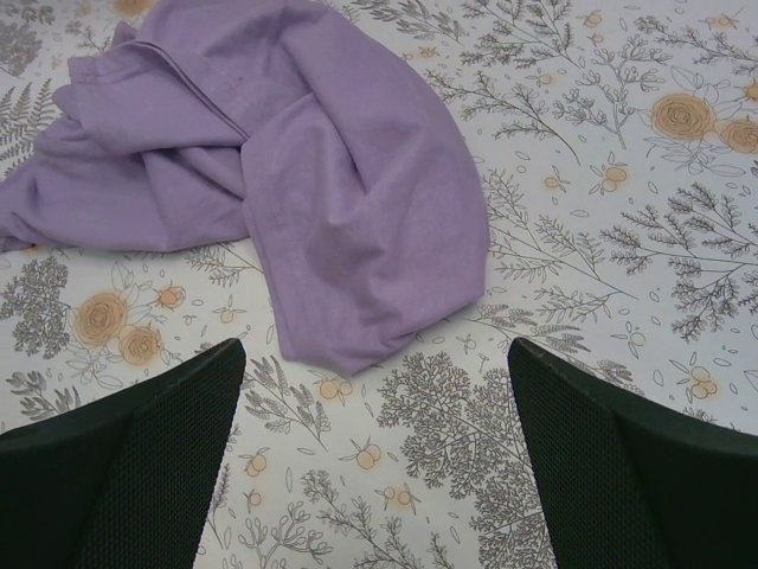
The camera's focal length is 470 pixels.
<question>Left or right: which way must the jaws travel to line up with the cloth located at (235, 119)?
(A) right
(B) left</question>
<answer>B</answer>
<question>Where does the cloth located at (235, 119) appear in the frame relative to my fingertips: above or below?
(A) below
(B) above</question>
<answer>B</answer>
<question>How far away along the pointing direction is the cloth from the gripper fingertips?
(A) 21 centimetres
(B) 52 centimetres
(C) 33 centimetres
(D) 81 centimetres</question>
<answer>A</answer>
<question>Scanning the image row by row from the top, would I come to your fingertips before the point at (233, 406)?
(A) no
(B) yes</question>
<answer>B</answer>
